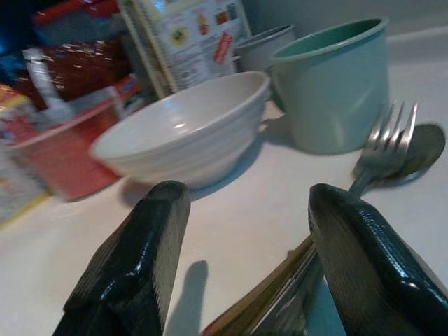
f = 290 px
Question: If each half of the frame held a separate inventory, which half's inventory, right or left, would be missing the green cup?
Answer: Left.

Question: If you covered the right half of this photo with your hand, would most of the green cup still be visible?
Answer: No.

